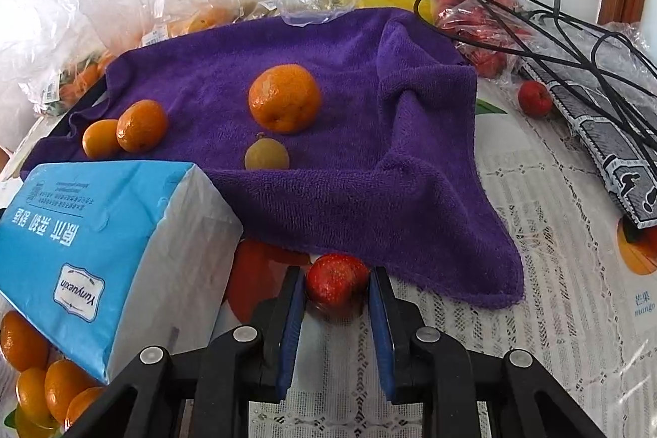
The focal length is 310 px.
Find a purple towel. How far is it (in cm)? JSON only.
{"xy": [310, 177], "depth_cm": 11.9}
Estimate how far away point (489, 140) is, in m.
0.172
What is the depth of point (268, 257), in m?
0.142
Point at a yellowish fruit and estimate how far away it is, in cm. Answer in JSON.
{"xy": [266, 154], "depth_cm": 15.2}
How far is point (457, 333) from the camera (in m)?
0.110
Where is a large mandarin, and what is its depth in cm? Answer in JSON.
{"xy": [285, 99], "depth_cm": 16.4}
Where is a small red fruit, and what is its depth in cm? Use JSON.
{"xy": [336, 282], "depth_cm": 10.9}
